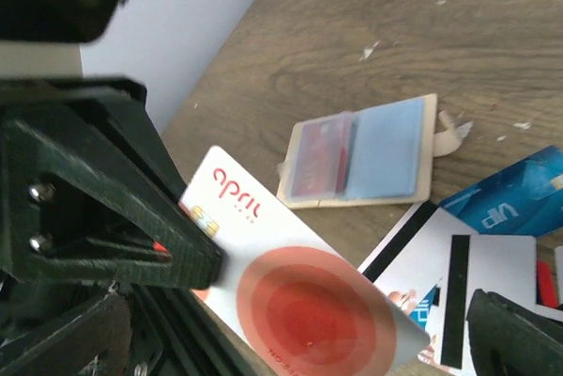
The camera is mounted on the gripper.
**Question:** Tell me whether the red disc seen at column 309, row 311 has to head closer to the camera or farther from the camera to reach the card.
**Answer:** farther

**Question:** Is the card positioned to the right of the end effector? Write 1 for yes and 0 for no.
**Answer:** 1

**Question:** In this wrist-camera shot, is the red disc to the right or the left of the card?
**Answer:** left

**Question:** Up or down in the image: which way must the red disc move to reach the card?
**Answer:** up

